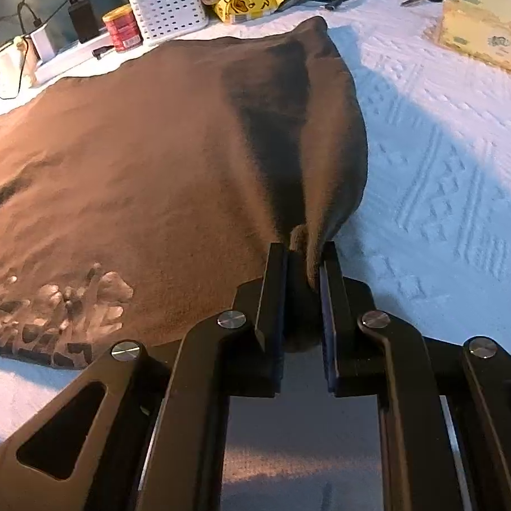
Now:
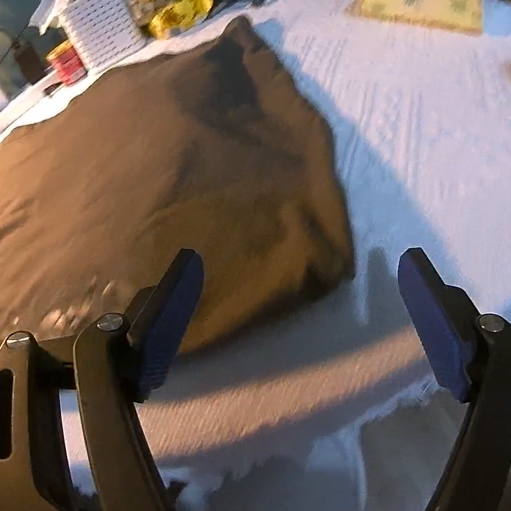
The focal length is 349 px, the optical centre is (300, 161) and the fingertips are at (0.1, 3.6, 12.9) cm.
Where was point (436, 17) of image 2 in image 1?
out of view
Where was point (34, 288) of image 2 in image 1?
[40, 253]
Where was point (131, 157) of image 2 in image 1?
[171, 138]
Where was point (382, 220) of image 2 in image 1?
[433, 287]
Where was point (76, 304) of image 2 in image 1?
[74, 286]
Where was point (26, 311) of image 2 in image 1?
[26, 275]
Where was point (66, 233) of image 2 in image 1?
[84, 205]
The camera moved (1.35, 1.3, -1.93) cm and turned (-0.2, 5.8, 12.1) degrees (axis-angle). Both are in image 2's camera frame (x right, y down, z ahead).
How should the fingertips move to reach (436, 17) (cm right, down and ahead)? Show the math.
Match in image 1: out of view, so can't triangulate
Estimated depth ≈ 26.9 cm
Right of the camera ≈ 11.8 cm
Down from the camera ≈ -12.5 cm
From the fingertips = (right, down, depth) − fingertips = (11.8, -12.5, 26.9) − (0.1, 3.6, 12.9) = (11.7, -16.1, 14.0) cm
Between the fingers? no
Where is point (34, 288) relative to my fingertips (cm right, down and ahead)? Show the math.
Match in image 1: (40, 253)
Lens distortion: too large to triangulate
Estimated depth ≈ 17.2 cm
Right of the camera ≈ -17.9 cm
Down from the camera ≈ 8.6 cm
From the fingertips = (right, down, depth) − fingertips = (-17.9, 8.6, 17.2) − (0.1, 3.6, 12.9) = (-18.0, 5.0, 4.3) cm
Between the fingers? no
